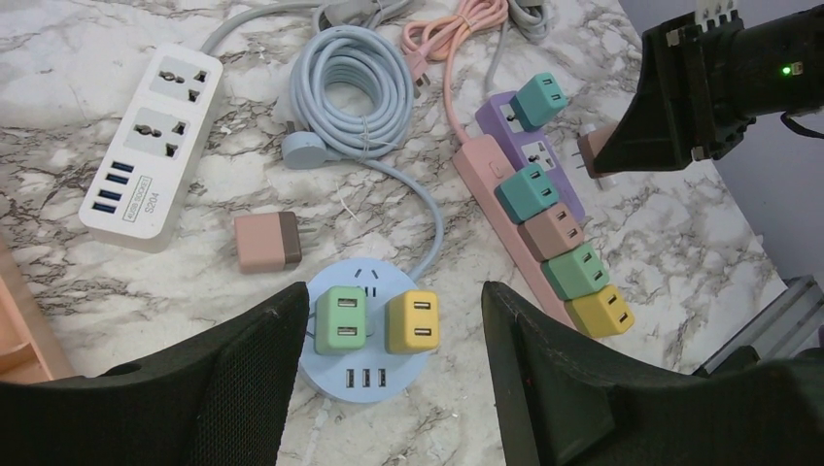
Would you say the tray at (19, 330) is left or right of the gripper? Reply in plain English.
My answer: left.
Looking at this photo, what's the depth of the tray at (19, 330)? Reply in plain English.
I'd say 23.1 centimeters.
